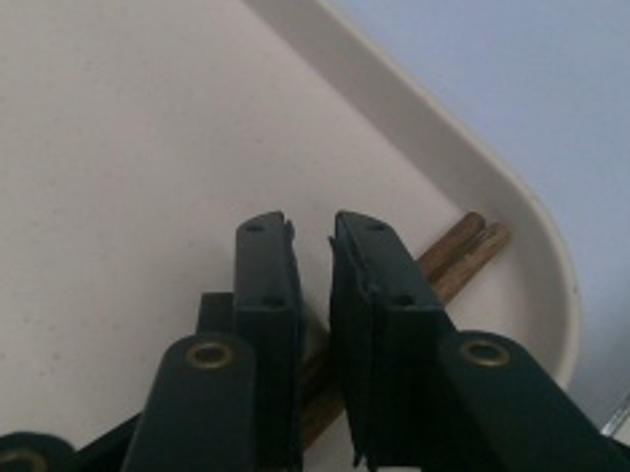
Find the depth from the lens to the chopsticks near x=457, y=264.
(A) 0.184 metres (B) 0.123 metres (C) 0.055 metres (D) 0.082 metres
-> (B) 0.123 metres
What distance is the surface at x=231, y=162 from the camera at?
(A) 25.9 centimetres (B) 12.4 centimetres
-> (B) 12.4 centimetres
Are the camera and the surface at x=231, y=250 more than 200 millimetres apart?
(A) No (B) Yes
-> (A) No
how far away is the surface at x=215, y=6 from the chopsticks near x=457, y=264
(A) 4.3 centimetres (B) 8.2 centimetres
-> (B) 8.2 centimetres
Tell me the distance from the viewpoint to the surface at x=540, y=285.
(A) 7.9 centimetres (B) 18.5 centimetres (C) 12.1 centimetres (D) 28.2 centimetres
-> (C) 12.1 centimetres
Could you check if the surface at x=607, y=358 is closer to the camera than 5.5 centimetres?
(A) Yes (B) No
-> (B) No
